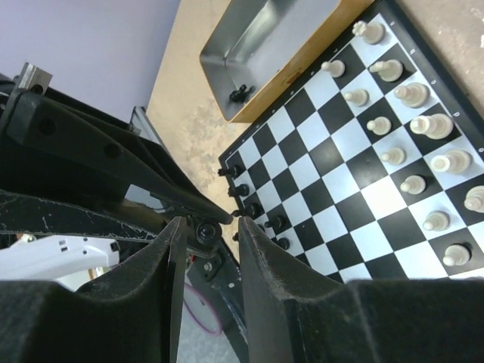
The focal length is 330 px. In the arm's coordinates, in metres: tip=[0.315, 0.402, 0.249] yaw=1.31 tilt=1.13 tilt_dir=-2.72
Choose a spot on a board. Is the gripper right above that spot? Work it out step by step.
Board: at (317, 178)
Where the gripper would land: (412, 186)
Gap right in the picture ≈ -0.096 m
Gap up in the picture ≈ 0.000 m
Picture right, in the arm's axes = (cos(yaw), sin(yaw)) = (cos(1.31), sin(1.31)) = (0.258, 0.966)
Picture up, in the arm's axes = (-sin(yaw), cos(yaw)) = (-0.966, 0.258)
Move = gap right × picture right + gap up × picture up = -0.096 × (0.258, 0.966) + 0.000 × (-0.966, 0.258) = (-0.025, -0.093) m
New position = tip + move = (0.315, 0.402) + (-0.025, -0.093) = (0.290, 0.309) m
Distance to move = √((-0.025)² + (-0.093)²) = 0.096 m
Lined up (within 0.02 m)? 0.096 ≥ 0.02, so no
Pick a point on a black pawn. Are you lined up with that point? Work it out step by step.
Black pawn: at (241, 190)
Where the gripper would land: (412, 186)
Gap right in the picture ≈ -0.210 m
Gap up in the picture ≈ -0.026 m
Picture right, in the arm's axes = (cos(yaw), sin(yaw)) = (cos(1.31), sin(1.31)) = (0.258, 0.966)
Picture up, in the arm's axes = (-sin(yaw), cos(yaw)) = (-0.966, 0.258)
Move = gap right × picture right + gap up × picture up = -0.210 × (0.258, 0.966) + (-0.026) × (-0.966, 0.258) = (-0.029, -0.210) m
New position = tip + move = (0.315, 0.402) + (-0.029, -0.210) = (0.286, 0.192) m
Distance to move = √((-0.029)² + (-0.210)²) = 0.212 m
Lined up (within 0.02 m)? 0.212 ≥ 0.02, so no
